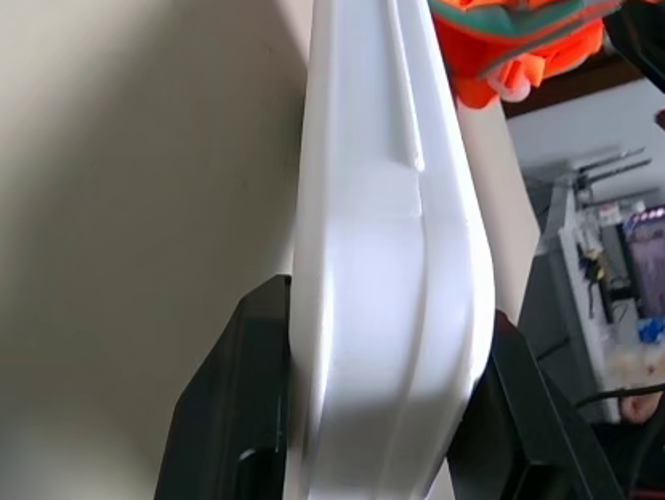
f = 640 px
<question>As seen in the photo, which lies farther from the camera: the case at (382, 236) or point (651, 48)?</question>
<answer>point (651, 48)</answer>
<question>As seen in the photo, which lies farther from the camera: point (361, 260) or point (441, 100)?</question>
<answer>point (441, 100)</answer>
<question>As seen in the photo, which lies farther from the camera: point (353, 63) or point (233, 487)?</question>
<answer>point (353, 63)</answer>
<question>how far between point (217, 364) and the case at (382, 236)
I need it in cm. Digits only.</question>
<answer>3.2</answer>
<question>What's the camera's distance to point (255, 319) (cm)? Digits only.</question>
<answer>10.4</answer>
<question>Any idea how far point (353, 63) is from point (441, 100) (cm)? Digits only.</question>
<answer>1.9</answer>
